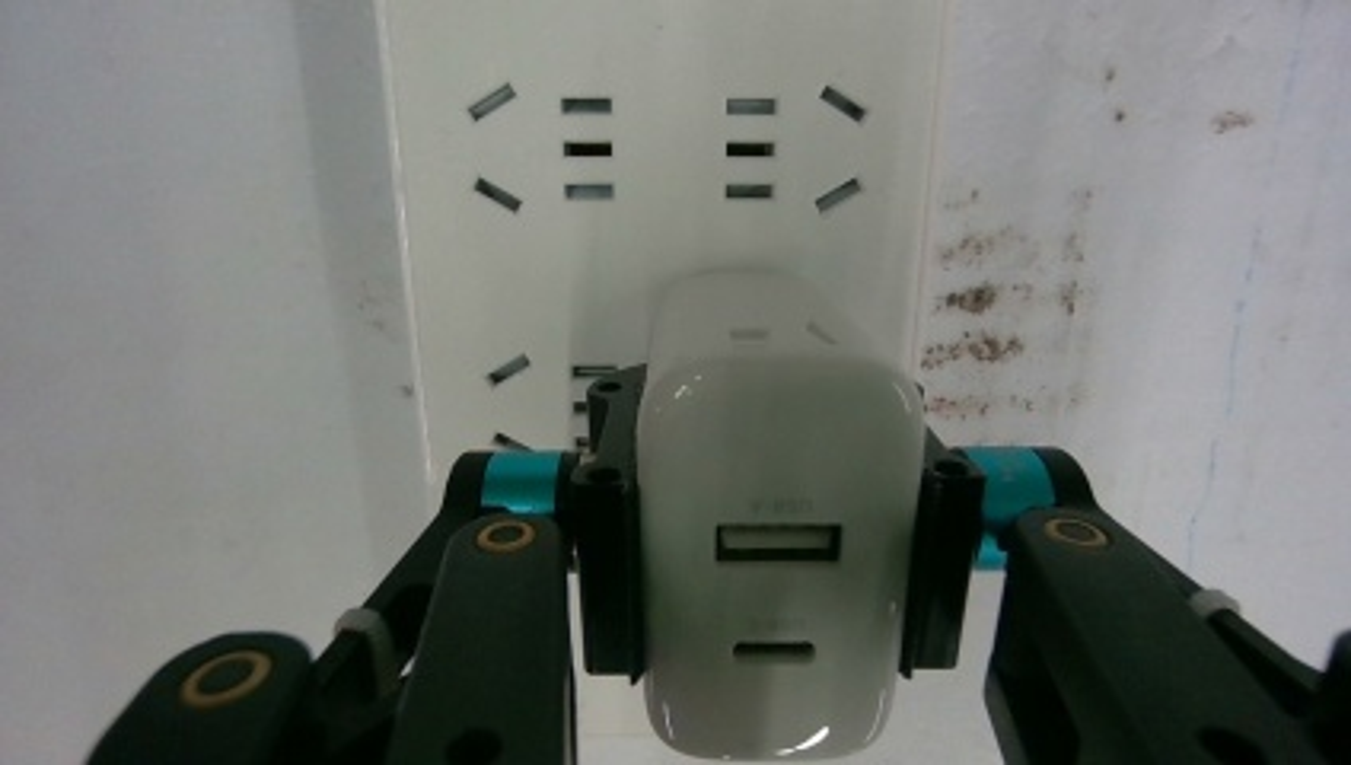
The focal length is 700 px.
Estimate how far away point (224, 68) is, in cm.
12.7
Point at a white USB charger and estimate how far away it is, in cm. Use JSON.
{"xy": [782, 431], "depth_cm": 6.9}
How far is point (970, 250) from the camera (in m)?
0.141
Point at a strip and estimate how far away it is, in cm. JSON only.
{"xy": [670, 240], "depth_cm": 11.1}
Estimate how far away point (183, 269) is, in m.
0.136
